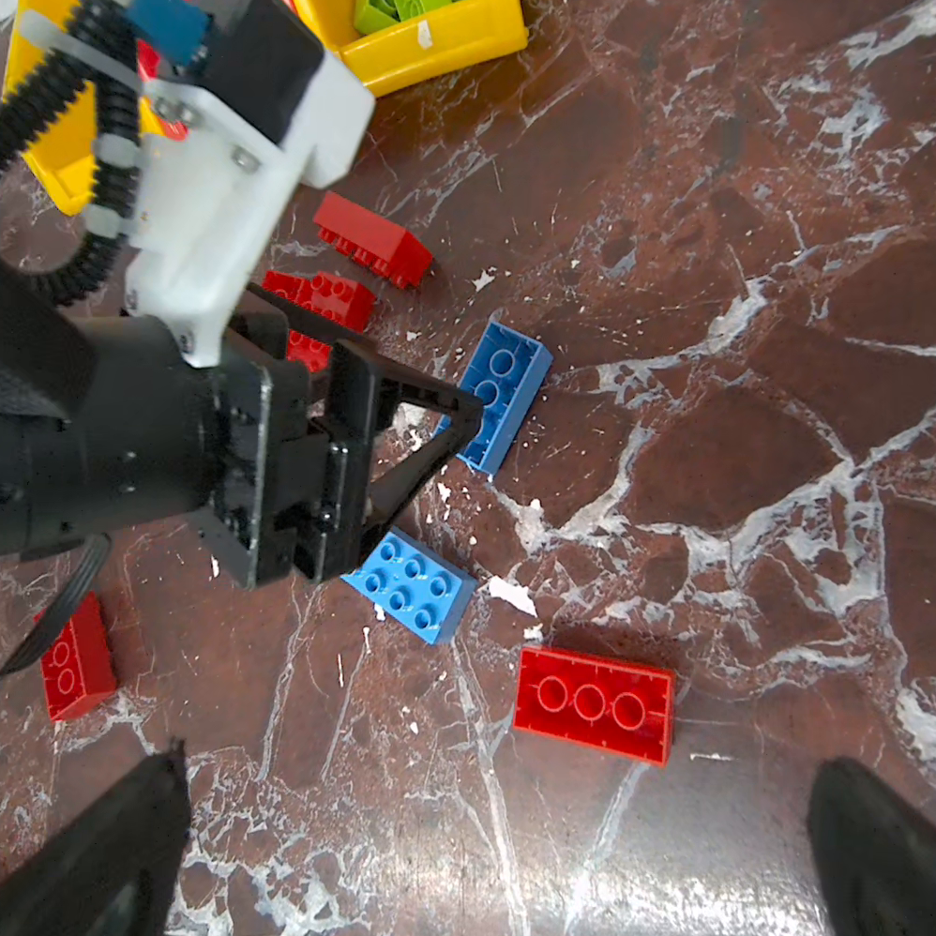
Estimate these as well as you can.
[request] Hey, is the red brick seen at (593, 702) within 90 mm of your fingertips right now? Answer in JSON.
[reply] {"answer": false}
